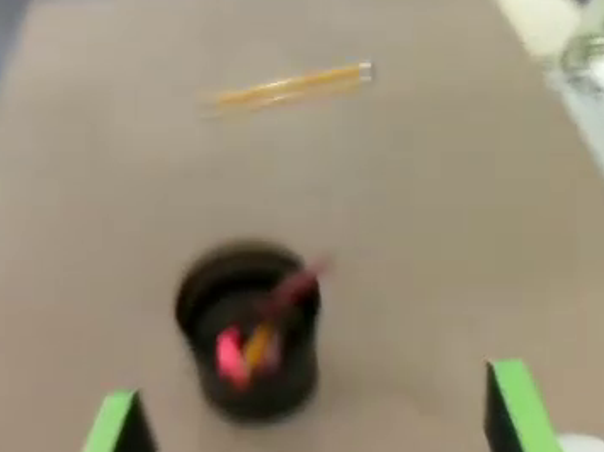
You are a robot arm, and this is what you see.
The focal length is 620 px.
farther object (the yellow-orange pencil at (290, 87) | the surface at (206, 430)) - the yellow-orange pencil at (290, 87)
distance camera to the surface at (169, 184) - 530 millimeters
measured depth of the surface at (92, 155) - 554 millimeters
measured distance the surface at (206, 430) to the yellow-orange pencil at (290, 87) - 353 millimeters
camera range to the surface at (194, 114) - 586 millimeters
